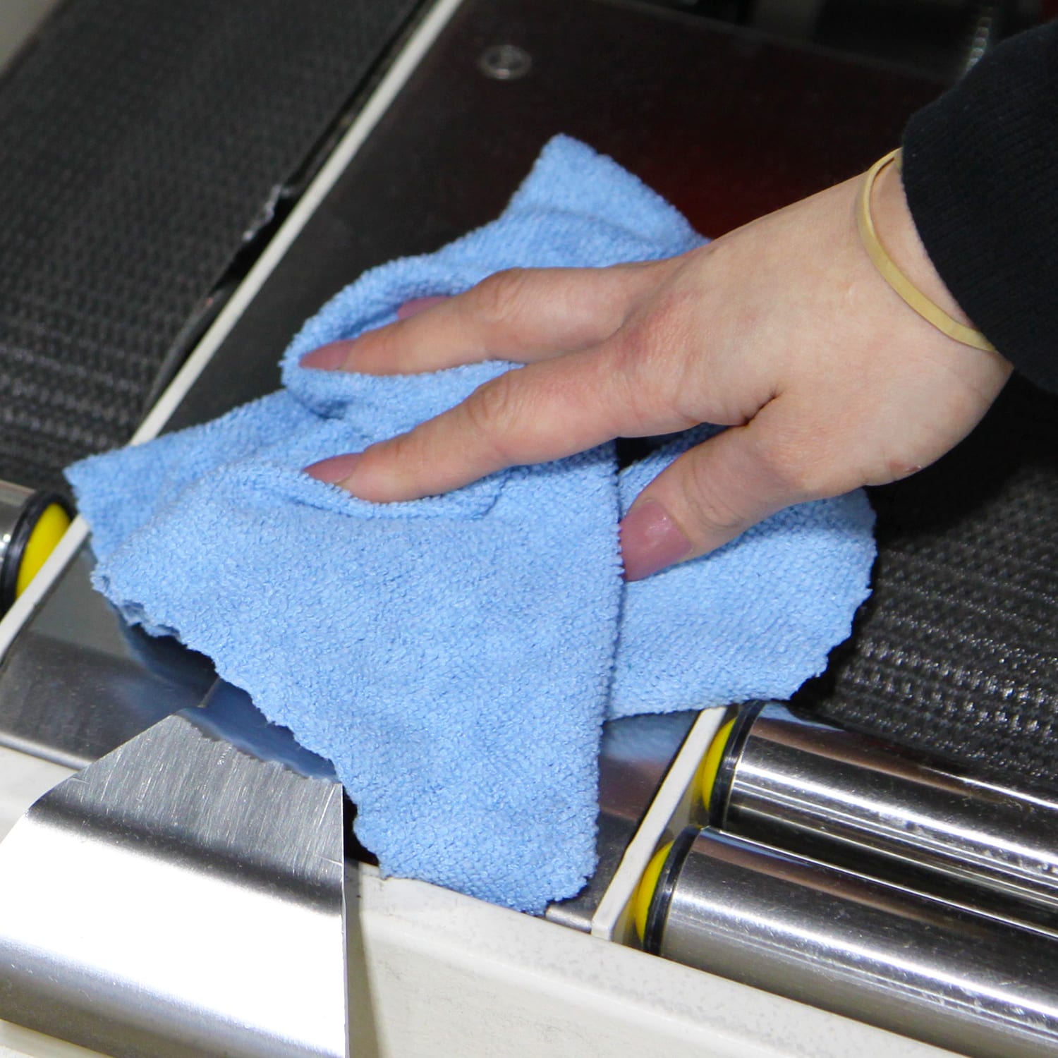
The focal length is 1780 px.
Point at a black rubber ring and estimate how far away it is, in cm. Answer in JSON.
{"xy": [666, 890], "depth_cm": 46.6}
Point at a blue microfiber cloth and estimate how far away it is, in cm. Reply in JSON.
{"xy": [461, 575], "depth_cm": 49.5}
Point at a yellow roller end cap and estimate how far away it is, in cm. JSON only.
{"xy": [647, 889], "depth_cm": 47.3}
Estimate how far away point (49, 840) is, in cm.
44.8
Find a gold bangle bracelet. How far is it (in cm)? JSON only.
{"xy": [898, 276], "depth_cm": 46.3}
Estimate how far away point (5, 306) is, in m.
0.622
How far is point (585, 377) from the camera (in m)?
0.509
